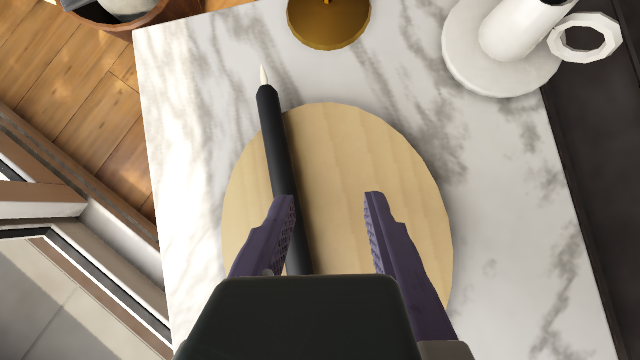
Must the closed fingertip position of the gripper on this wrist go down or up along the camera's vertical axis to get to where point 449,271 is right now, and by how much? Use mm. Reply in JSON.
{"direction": "down", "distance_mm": 49}

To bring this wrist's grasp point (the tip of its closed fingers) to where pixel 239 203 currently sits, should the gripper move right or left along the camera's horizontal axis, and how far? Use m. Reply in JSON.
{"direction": "left", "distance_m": 0.066}

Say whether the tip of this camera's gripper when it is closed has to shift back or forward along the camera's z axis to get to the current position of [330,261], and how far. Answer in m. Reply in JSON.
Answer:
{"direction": "forward", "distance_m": 0.042}

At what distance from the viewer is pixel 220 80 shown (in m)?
0.24

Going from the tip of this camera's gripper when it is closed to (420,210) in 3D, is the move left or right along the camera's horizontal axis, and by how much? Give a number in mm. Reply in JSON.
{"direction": "right", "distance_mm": 67}

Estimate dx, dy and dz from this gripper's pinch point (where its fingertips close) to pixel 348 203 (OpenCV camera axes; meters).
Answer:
(0.016, 0.002, 0.045)

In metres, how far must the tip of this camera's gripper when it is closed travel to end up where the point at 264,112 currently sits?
0.09

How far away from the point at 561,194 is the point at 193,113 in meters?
0.29

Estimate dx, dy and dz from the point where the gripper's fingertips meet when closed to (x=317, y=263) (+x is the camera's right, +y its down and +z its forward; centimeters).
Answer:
(-0.7, 4.6, 4.2)

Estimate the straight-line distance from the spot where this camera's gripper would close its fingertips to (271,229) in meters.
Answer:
0.05

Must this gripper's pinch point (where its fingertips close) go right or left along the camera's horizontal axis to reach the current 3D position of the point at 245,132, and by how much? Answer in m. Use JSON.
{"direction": "left", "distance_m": 0.066}

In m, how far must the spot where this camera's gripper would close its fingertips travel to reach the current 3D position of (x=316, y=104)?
0.09

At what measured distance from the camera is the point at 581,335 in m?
0.20

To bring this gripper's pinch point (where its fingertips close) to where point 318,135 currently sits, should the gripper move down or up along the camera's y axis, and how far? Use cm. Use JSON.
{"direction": "up", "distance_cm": 4.9}

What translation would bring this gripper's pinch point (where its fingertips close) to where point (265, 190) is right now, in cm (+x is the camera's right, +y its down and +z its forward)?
(-4.7, -0.7, 5.0)

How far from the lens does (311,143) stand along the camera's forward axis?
219 mm

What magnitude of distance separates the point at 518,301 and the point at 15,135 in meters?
1.22

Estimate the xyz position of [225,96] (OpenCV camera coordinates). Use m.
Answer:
(-0.079, -0.070, 0.241)

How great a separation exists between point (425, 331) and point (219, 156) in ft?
0.67

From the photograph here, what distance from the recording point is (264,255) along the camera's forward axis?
0.11m
